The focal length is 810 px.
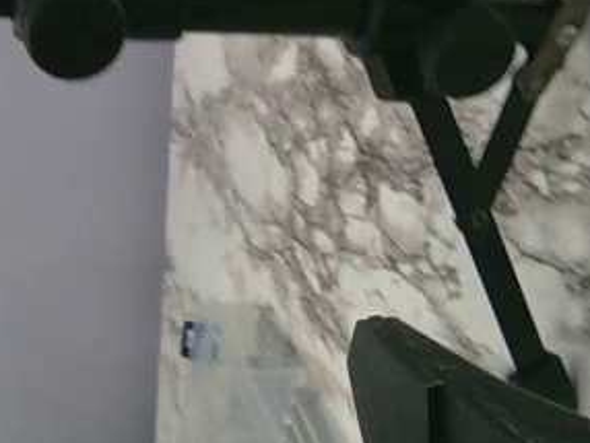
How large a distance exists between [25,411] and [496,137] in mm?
631

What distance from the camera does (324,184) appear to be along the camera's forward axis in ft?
1.32

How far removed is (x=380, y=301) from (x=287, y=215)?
0.350ft

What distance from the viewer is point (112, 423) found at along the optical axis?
0.78 metres

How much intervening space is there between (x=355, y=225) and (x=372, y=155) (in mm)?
34

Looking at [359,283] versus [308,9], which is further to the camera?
[359,283]

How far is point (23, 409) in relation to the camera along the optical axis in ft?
2.42

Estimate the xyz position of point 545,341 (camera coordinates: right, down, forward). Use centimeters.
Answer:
(7.4, 3.6, 25.8)

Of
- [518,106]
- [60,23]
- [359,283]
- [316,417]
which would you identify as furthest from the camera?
[316,417]

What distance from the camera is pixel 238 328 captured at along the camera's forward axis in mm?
476

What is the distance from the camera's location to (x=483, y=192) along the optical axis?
22.8 cm

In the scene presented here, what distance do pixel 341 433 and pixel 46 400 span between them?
44.6cm

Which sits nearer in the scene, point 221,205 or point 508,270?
point 508,270

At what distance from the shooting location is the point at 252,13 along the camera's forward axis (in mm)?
193

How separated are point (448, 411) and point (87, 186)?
2.098 ft

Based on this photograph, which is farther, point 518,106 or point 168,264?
point 168,264

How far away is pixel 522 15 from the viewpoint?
21.9 cm

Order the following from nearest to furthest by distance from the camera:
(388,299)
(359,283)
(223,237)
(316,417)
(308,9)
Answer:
1. (308,9)
2. (388,299)
3. (359,283)
4. (316,417)
5. (223,237)

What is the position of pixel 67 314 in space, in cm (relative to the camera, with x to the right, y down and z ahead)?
(-21.1, 8.6, 73.0)

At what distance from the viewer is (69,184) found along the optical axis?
2.297 feet

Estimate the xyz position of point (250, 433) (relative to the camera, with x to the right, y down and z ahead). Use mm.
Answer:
(-26, 121, 463)

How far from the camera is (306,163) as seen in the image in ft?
1.39

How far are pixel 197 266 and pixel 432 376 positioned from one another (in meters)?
0.51
